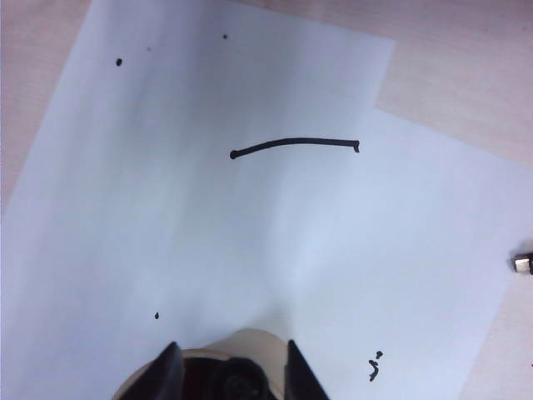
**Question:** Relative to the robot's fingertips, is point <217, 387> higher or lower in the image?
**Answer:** Point <217, 387> is lower in the image.

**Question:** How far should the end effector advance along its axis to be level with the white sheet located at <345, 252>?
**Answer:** 11.0cm along the approach axis.

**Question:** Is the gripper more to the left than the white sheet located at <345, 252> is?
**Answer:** yep

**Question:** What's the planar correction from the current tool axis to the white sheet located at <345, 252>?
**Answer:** Go 5.0cm to the right and 6.0cm down.

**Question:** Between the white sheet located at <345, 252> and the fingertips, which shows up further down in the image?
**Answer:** In the image, the fingertips appear further down.

